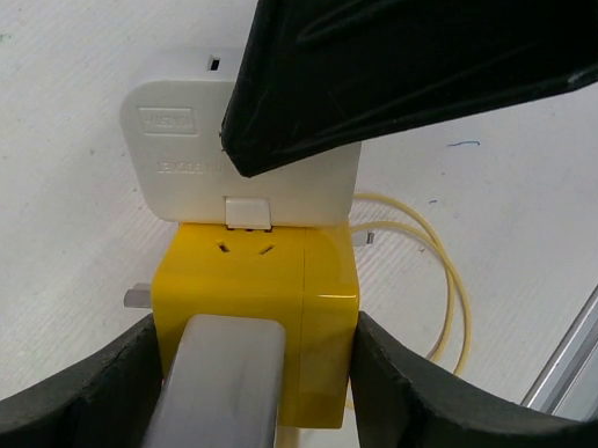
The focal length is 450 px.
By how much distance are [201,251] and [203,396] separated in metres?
0.046

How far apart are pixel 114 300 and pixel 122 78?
4.87 inches

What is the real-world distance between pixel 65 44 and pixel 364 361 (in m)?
0.236

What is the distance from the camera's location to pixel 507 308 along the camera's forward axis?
29.1 centimetres

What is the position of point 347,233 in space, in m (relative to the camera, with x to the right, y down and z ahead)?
(0.015, 0.003, 0.144)

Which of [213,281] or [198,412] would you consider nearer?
[198,412]

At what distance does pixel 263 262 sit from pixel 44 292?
0.162 meters

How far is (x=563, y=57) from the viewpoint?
0.078 meters

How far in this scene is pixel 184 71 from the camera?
11.0 centimetres

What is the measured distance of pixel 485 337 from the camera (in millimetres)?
286

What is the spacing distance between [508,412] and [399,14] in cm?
7.2

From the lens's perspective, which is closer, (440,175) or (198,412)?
(198,412)

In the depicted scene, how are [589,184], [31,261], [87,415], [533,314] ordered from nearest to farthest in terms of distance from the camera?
[87,415], [31,261], [533,314], [589,184]

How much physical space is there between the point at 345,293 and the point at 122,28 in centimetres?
21.7

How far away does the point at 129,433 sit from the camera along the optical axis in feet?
0.343

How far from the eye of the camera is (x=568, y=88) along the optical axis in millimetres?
78

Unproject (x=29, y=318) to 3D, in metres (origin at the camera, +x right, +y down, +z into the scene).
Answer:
(-0.141, 0.050, 0.228)

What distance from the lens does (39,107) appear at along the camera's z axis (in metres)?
0.241

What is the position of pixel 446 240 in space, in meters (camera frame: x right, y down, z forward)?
(0.093, 0.010, 0.287)

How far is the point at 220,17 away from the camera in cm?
26.9

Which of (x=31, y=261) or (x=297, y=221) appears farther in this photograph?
(x=31, y=261)

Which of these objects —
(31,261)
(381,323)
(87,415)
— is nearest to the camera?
(87,415)

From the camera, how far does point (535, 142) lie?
1.015 ft
